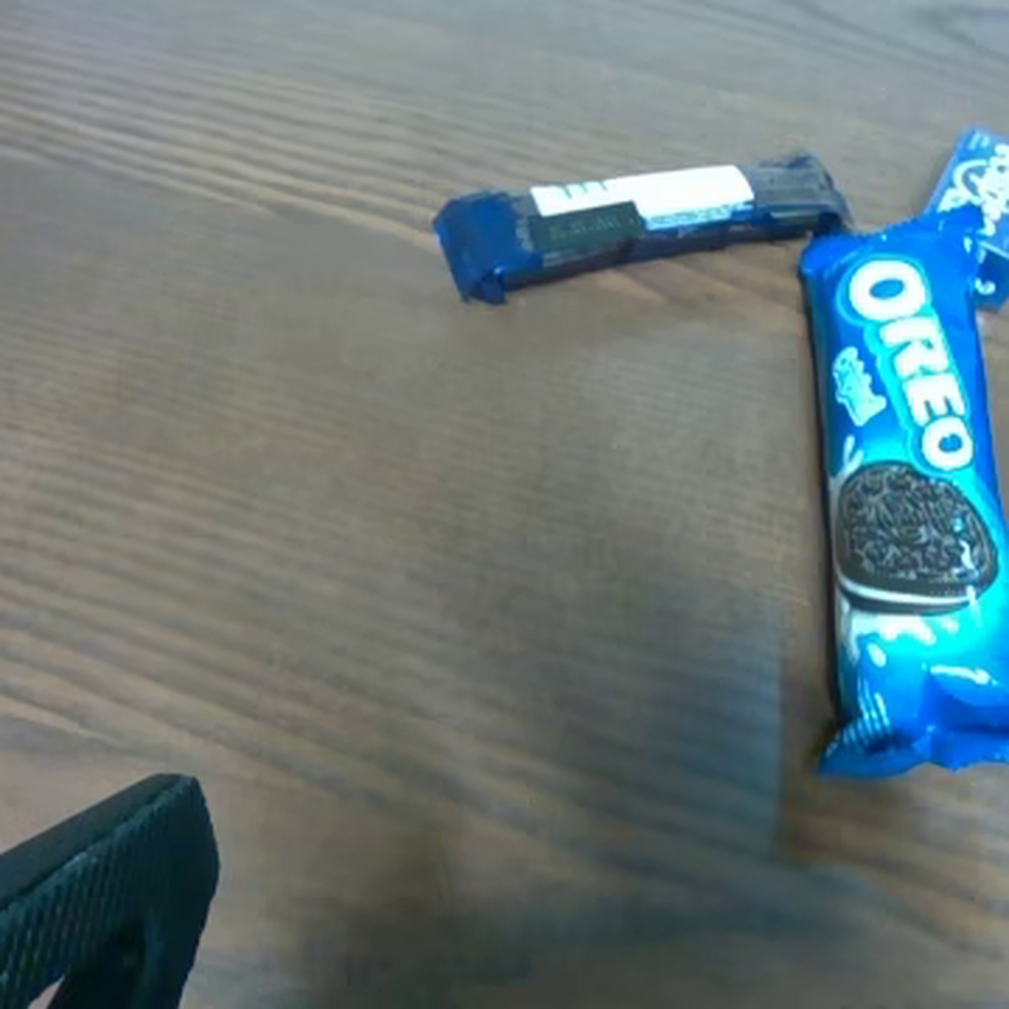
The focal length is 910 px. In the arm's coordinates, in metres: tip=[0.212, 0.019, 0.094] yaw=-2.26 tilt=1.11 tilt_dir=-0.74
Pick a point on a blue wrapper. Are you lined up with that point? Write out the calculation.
Blue wrapper: pixel (937, 660)
Going straight down, the gripper lands at: (557, 996)
Offset right in the image ~ 0.074 m
Offset up in the image ~ 0.060 m
Image right, in the arm's axes = (cos(yaw), sin(yaw)) = (cos(-2.26), sin(-2.26)) = (-0.636, -0.772)
Image up, in the arm's axes = (-sin(yaw), cos(yaw)) = (0.772, -0.636)
Move = offset right * image right + offset up * image up = 0.074 * (-0.636, -0.772) + 0.060 * (0.772, -0.636) = (-0.001, -0.095) m
New position = tip + move = (0.212, 0.019) + (-0.001, -0.095) = (0.211, -0.076) m
Distance to move = sqrt((-0.001)**2 + (-0.095)**2) = 0.095 m
Lined up (within 0.02 m)? 0.095 >= 0.02, so no
